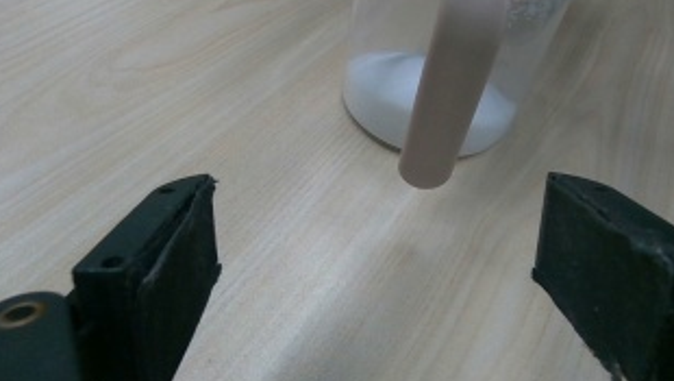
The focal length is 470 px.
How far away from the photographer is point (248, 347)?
0.145 m

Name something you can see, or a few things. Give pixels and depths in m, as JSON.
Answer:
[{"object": "jar", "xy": [472, 27], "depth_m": 0.118}]

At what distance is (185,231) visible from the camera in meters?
0.081

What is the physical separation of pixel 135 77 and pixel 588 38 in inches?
9.87

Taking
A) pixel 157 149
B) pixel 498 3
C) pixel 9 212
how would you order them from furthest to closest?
pixel 157 149, pixel 9 212, pixel 498 3

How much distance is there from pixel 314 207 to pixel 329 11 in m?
0.140

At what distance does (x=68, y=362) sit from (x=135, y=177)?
0.137 meters

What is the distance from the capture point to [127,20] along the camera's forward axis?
0.245 meters

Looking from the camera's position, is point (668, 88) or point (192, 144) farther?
point (668, 88)

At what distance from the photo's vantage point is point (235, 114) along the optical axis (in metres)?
0.207

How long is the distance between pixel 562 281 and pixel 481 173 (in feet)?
0.365

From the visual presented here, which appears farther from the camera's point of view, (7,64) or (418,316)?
(7,64)

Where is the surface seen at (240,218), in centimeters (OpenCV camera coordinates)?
(-3.5, 1.0, 17.4)

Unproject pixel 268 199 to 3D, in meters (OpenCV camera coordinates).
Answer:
(-0.026, 0.003, 0.180)

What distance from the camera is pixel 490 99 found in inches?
7.03

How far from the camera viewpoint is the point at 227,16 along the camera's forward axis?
0.255 meters

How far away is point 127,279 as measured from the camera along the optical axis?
0.208 ft

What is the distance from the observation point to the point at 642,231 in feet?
0.237
